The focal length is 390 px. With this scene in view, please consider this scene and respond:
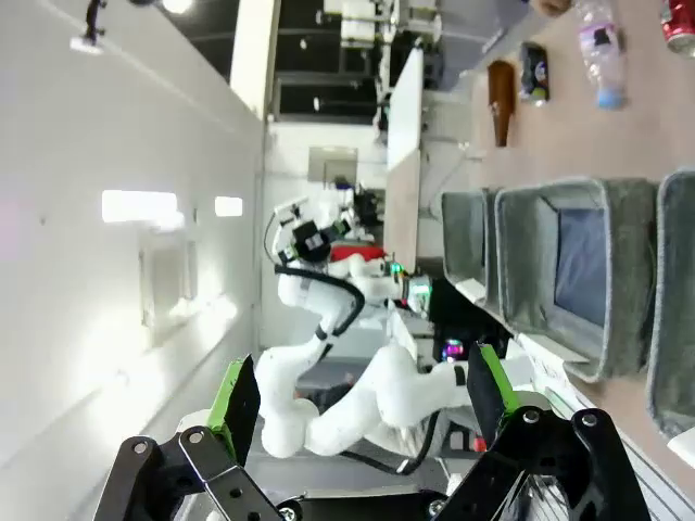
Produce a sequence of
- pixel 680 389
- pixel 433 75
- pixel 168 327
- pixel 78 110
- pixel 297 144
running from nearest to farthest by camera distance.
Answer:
pixel 680 389 → pixel 78 110 → pixel 168 327 → pixel 433 75 → pixel 297 144

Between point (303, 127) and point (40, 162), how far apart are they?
489.4cm

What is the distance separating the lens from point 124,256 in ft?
7.665

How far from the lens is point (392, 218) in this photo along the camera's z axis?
2613 mm

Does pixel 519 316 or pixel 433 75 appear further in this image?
pixel 433 75

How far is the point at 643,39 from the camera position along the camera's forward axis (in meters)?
0.326

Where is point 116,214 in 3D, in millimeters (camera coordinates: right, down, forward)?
(-1479, -342, 2228)

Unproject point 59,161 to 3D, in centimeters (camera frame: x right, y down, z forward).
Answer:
(-148.2, -54.8, 160.2)

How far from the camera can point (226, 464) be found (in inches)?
3.54

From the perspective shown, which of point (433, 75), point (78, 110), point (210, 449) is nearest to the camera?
point (210, 449)

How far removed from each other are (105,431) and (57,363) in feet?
2.042

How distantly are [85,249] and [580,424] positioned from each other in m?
2.375

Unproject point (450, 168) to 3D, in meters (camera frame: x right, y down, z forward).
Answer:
(0.545, -0.528, 2.024)

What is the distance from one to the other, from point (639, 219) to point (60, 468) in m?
2.369

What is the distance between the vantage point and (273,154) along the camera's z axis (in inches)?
235.14

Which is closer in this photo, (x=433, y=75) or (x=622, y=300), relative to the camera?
(x=622, y=300)

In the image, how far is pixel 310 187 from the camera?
6077 millimetres

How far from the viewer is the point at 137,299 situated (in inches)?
98.53

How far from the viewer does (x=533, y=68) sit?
583 mm

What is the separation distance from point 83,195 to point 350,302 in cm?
178.9

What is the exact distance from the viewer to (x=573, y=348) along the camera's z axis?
0.481 m

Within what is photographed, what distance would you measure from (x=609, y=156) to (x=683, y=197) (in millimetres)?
241

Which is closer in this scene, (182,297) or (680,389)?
(680,389)
